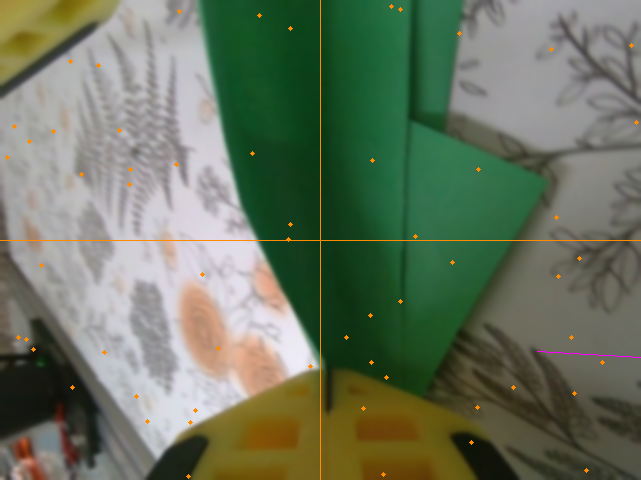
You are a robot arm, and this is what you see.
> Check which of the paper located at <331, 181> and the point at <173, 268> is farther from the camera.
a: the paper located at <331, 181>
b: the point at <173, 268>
b
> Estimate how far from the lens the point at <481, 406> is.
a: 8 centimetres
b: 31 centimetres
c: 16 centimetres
a
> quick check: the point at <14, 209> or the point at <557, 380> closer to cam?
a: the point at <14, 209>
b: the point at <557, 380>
b
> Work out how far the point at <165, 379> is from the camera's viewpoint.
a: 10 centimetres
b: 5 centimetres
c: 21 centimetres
c
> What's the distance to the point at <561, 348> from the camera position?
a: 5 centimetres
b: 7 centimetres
b
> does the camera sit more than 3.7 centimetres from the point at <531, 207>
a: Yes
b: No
a
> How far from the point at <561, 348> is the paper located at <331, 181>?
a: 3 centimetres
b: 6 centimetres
b
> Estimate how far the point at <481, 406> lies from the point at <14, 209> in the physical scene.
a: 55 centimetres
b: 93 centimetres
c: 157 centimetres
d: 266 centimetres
a
